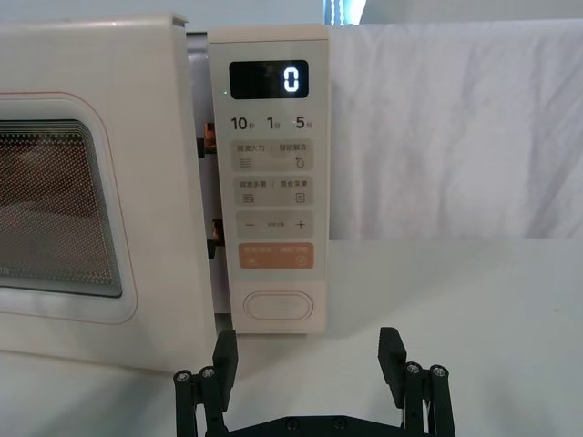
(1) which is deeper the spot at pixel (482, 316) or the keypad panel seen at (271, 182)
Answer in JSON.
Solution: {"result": "spot at pixel (482, 316)"}
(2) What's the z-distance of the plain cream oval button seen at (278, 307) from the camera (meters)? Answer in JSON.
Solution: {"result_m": 0.297}
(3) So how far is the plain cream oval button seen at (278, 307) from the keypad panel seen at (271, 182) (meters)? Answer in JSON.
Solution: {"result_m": 0.106}
